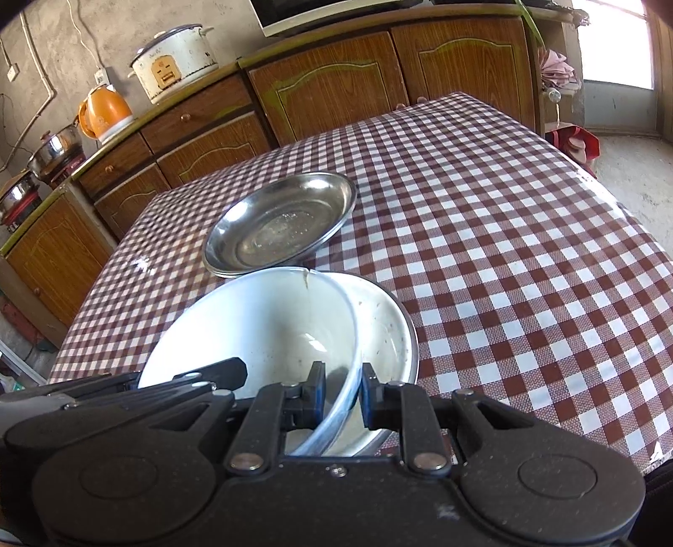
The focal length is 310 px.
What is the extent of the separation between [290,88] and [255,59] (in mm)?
126

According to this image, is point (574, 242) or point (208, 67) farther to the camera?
point (208, 67)

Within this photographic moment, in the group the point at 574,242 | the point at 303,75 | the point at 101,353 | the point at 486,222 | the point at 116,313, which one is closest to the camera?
the point at 574,242

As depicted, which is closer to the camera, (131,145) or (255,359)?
(255,359)

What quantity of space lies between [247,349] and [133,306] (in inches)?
14.44

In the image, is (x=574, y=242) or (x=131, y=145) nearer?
(x=574, y=242)

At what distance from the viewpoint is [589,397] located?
0.510 feet

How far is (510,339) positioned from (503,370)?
2.7 centimetres

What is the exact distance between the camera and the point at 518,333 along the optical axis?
8.30 inches

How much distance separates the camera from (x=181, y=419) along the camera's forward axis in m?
0.076

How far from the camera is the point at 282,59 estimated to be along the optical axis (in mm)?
612

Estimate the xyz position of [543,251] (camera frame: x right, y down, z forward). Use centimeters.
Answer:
(19.8, -4.1, 25.2)

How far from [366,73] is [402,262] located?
62.0 centimetres

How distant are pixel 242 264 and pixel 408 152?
32.1cm

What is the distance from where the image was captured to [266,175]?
1.860 ft

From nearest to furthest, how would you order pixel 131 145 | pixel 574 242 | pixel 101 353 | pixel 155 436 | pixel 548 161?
1. pixel 155 436
2. pixel 574 242
3. pixel 548 161
4. pixel 101 353
5. pixel 131 145

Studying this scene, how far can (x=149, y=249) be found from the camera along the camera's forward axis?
54.0 cm

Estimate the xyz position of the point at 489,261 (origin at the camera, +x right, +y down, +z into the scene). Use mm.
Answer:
(142, -31, 267)

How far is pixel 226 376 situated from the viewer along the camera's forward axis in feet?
0.504

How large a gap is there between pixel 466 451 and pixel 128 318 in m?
0.489

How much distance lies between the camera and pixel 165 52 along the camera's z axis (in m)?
0.635

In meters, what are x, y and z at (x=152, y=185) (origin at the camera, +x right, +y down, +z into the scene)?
(-0.619, -0.364, 0.871)

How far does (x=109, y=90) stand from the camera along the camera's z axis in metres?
0.735
